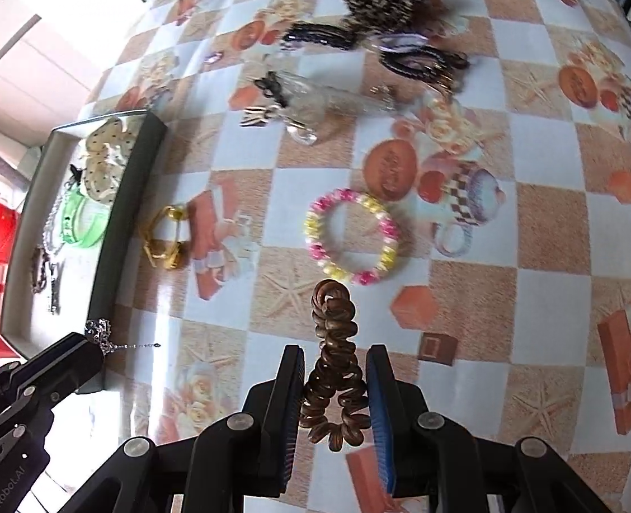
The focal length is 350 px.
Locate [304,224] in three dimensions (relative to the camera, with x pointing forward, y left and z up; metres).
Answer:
(0.260, 0.009, 0.024)

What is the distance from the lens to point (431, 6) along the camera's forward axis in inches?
11.04

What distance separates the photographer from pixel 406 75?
10.28 inches

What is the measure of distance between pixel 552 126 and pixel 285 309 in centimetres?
26.3

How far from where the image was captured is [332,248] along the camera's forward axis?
250 millimetres

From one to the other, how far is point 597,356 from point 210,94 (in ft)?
1.37

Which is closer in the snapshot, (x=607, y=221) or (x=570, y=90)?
(x=607, y=221)

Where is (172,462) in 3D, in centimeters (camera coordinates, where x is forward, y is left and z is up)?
(6.4, 3.3, -4.6)

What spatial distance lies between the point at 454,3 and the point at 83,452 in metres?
0.64

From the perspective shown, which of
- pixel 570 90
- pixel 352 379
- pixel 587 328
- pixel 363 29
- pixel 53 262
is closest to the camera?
pixel 352 379

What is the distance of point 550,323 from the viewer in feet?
0.64

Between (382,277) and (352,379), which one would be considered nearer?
(352,379)

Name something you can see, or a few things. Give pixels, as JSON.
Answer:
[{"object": "brown spiral hair tie", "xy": [331, 365]}]

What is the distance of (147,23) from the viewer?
412 mm

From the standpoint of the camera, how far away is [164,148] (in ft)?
1.06

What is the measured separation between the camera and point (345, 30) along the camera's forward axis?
286 mm

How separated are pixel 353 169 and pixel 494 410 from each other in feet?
0.67

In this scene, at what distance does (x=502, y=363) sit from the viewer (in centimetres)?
19.9
